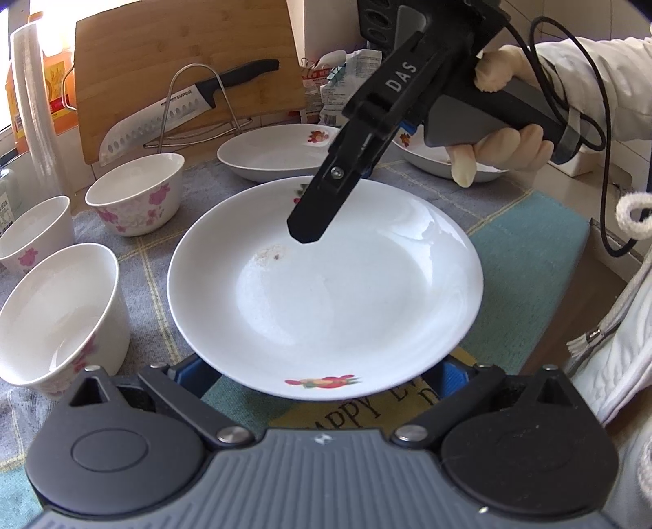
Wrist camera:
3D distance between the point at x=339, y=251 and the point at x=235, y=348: 0.100 meters
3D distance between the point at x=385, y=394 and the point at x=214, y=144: 0.450 meters
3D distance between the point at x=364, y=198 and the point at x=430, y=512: 0.206 meters
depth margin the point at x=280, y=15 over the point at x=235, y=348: 0.227 meters
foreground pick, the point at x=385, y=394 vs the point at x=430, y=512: the point at x=430, y=512
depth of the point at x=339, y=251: 0.203 meters
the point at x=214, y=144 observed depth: 0.441 meters
